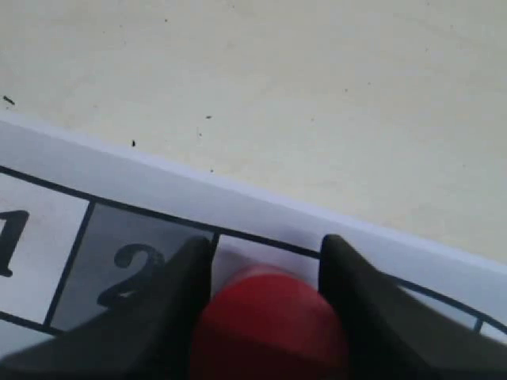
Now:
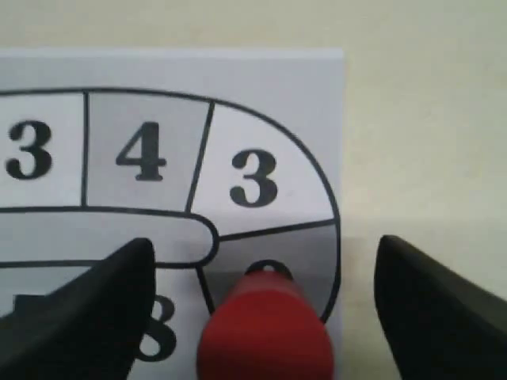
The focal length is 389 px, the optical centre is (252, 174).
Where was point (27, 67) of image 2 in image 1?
[281, 211]
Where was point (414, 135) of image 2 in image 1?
out of view
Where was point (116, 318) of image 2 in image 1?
on the gripper
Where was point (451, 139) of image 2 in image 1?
out of view
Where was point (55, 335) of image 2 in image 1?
on the gripper
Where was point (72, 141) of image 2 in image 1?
hidden
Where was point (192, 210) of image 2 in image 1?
out of view
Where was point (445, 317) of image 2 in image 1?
on the gripper
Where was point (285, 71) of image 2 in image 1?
out of view
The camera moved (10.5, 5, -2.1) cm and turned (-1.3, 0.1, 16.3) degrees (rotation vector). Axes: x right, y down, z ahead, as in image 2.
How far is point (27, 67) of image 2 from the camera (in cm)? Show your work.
In image 1: (281, 211)
Lens distortion: small
Without the rotation = (281, 211) rotated by (1.3, -0.1, -16.3) degrees = (288, 193)
Shift in x = 288 - 27 = 261 px
Pixels from centre = 288 - 252 = 36 px
Depth = (focal length · move right - pixels from centre · move ahead) / shift = (389 · 10.5 - 36 · (-2.1)) / 261 = (4084.5 - (-75.6)) / 261 = 4160.1 / 261 = 15.9 cm
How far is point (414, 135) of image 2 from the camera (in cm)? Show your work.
In image 1: out of view, so can't triangulate
Depth by eye ≈ 15.5 cm
